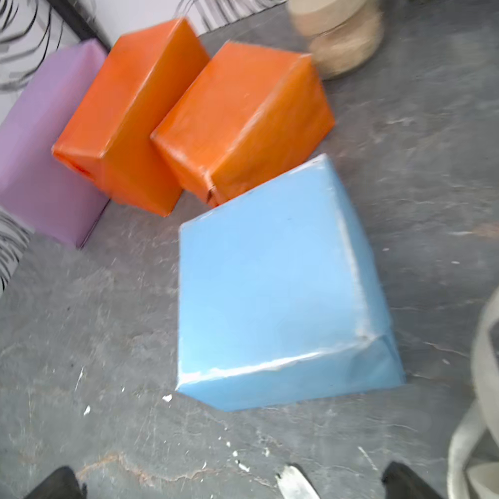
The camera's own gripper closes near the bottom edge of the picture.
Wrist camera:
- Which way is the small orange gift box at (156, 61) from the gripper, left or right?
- left
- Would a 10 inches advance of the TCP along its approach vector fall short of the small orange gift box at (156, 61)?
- yes
